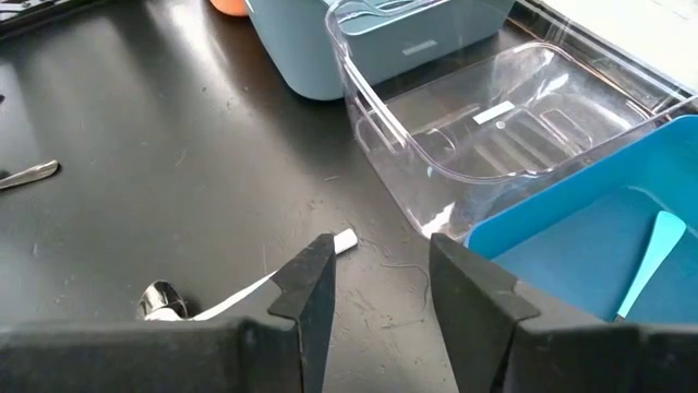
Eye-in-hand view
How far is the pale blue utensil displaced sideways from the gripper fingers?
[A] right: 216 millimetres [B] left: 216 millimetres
A
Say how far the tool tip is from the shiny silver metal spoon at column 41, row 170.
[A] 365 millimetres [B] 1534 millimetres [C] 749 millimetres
A
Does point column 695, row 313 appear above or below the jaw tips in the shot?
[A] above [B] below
B
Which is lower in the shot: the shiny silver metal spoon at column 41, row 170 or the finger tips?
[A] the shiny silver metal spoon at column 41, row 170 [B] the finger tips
B
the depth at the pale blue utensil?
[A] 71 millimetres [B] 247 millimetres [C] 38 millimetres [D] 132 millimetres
B
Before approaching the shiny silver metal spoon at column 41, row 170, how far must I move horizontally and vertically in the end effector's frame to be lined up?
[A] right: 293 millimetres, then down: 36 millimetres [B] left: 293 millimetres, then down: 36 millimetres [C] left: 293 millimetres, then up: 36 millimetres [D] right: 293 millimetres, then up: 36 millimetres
B
